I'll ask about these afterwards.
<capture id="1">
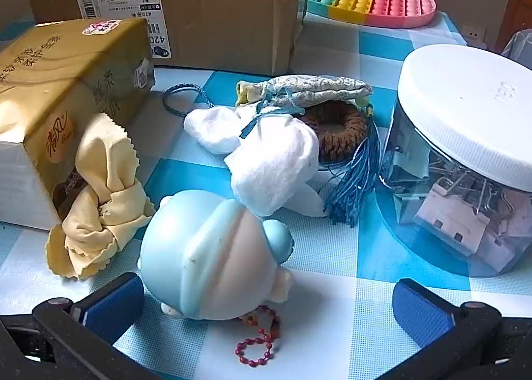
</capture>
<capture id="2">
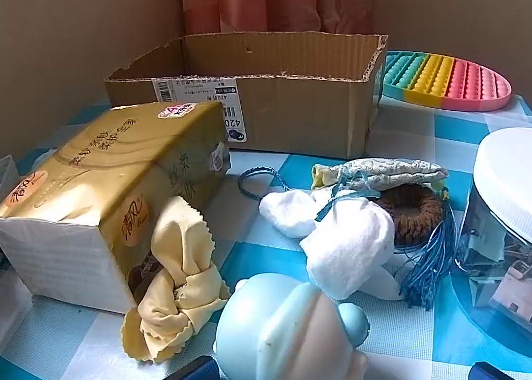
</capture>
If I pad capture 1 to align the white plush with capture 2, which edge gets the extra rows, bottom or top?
top

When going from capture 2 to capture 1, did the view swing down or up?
down

